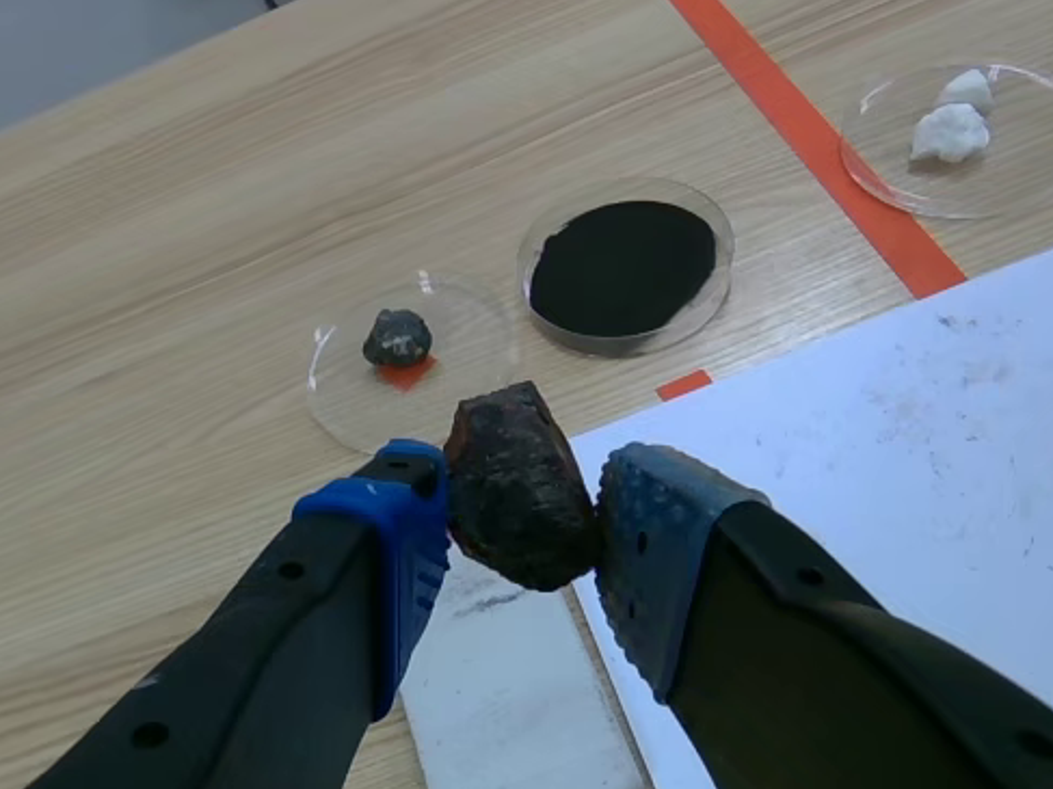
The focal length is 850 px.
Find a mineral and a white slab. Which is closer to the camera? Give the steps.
Mineral: at (520, 489), depth ≈ 14.0 cm
White slab: at (515, 731), depth ≈ 26.5 cm
Depths: 14.0 < 26.5
Answer: mineral
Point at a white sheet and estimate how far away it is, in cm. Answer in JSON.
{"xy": [922, 457], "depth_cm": 28.3}
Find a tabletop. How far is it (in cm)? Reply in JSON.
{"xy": [16, 392], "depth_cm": 42.3}
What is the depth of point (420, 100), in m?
0.45
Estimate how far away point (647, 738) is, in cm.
26.2
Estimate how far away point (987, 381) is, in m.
0.29
